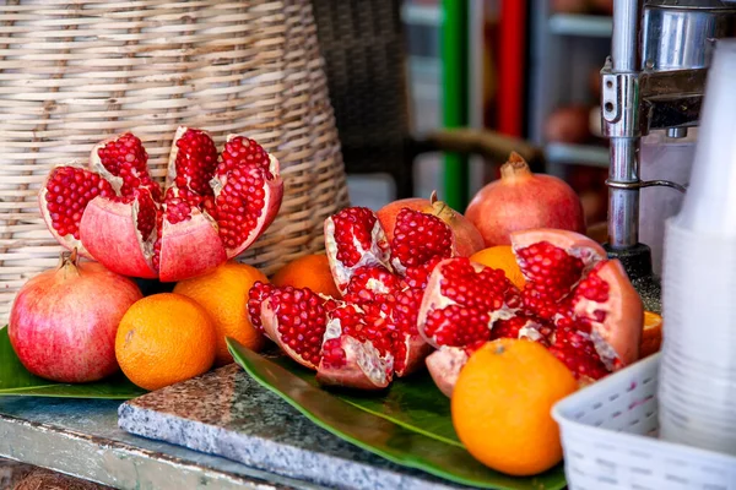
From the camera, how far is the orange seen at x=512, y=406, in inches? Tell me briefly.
In this image, the depth of the orange seen at x=512, y=406 is roughly 36.2 inches.
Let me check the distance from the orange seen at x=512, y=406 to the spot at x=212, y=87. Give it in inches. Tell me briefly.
As the crow flies, the orange seen at x=512, y=406 to the spot at x=212, y=87 is 16.2 inches.
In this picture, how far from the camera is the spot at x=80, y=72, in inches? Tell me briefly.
In camera coordinates, the spot at x=80, y=72 has a depth of 46.4 inches.
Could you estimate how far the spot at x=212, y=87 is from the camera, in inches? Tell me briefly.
Relative to the camera, the spot at x=212, y=87 sits at a depth of 47.8 inches.
